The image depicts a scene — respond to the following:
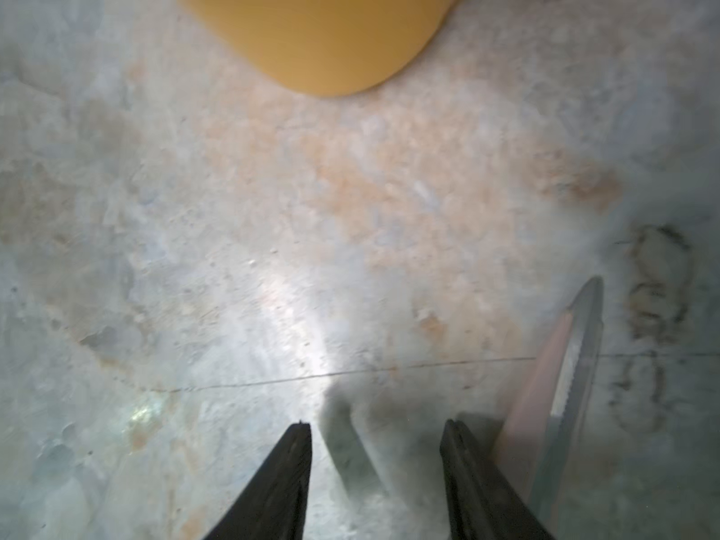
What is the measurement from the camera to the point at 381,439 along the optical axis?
0.331 feet

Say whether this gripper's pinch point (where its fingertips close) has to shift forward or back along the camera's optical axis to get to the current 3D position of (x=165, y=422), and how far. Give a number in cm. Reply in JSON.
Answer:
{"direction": "forward", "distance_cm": 2.5}

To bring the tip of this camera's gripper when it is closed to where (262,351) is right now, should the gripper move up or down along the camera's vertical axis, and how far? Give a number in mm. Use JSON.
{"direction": "up", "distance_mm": 22}

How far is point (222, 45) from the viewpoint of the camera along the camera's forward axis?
111 millimetres

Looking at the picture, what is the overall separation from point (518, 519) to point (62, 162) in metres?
0.195

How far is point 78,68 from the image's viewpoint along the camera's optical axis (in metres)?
0.130

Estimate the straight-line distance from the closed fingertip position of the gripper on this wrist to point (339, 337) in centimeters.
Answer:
3.1

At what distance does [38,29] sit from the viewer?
13.5cm

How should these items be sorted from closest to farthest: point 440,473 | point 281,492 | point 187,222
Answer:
1. point 281,492
2. point 440,473
3. point 187,222

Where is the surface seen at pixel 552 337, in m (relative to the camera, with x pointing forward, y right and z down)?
(0.089, 0.058, 0.019)

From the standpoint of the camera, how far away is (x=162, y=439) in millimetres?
121

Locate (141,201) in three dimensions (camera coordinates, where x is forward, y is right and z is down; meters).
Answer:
(0.123, -0.087, -0.026)

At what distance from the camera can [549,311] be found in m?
0.090

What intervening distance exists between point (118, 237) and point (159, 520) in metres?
0.105

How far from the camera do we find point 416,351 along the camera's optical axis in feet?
0.324

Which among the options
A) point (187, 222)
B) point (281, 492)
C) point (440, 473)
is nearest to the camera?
point (281, 492)

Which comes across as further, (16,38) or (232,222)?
(16,38)

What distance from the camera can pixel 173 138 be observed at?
11.9 cm

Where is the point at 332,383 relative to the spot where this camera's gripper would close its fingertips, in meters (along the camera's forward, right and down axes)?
(0.009, -0.013, -0.013)

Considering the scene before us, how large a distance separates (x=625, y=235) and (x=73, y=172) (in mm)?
204

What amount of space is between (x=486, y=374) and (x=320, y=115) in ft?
0.315

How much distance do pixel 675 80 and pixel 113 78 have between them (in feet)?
0.641

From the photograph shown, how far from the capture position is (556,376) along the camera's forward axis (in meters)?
0.089

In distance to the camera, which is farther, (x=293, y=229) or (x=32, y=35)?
(x=32, y=35)

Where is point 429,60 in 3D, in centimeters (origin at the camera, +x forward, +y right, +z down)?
(9.5, 2.2, -6.2)

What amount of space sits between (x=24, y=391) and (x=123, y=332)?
0.057m
